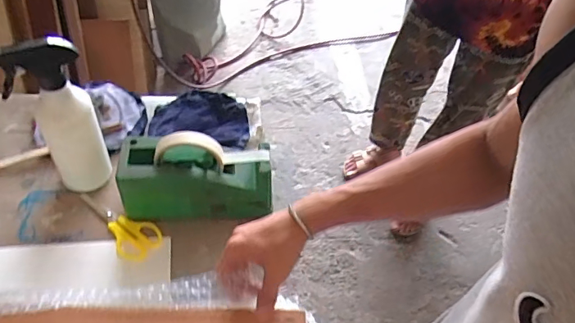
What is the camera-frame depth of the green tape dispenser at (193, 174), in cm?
63.6
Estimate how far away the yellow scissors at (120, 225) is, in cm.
65.2
